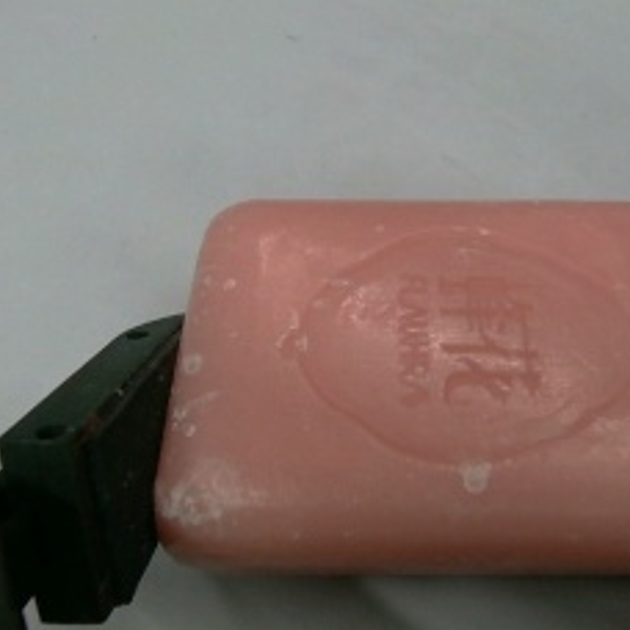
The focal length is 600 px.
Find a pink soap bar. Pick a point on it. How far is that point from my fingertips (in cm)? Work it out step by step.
Where the fingertips would meet: pixel (441, 360), depth ≈ 11.2 cm
Pink soap bar: pixel (465, 404), depth ≈ 7.1 cm
Forward = object depth - fingertip depth = 7.1 - 11.2 = -4.1 cm
Right of the fingertips ≈ 0.0 cm
Down from the fingertips ≈ 0.3 cm
Distance = √(forward² + right² + down²) = √((-4.1)² + 0.0² + 0.3²) = 4.1 cm
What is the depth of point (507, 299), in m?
0.08
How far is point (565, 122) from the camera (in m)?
0.14
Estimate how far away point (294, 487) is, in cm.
6.7
